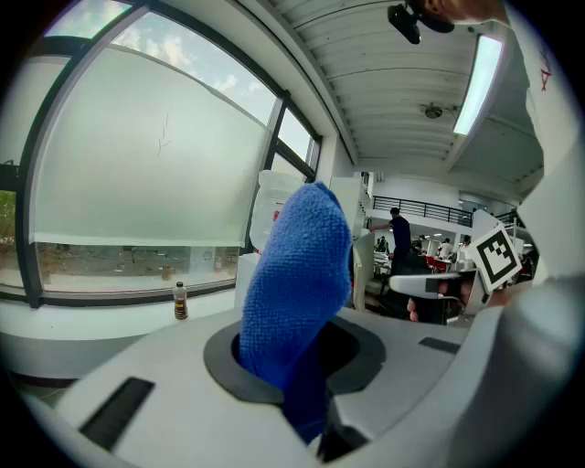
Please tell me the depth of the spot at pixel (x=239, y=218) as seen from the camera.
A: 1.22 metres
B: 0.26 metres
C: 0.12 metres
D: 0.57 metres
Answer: A
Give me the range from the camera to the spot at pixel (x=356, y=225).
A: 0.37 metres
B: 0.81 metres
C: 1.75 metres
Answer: C
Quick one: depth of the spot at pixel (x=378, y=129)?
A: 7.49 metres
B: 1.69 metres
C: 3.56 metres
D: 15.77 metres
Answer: B
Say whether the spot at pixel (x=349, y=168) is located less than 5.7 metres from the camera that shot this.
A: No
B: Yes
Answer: B
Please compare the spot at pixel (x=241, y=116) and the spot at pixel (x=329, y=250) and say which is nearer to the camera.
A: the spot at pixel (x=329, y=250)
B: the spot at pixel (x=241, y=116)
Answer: A
